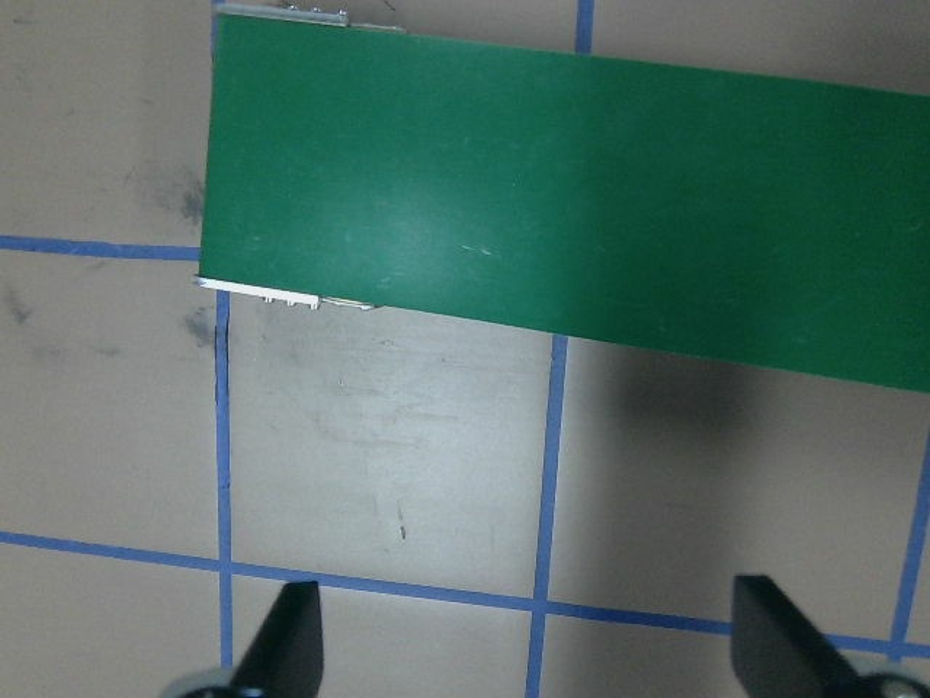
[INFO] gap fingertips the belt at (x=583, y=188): 0.26 meters
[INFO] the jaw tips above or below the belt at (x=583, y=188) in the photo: below
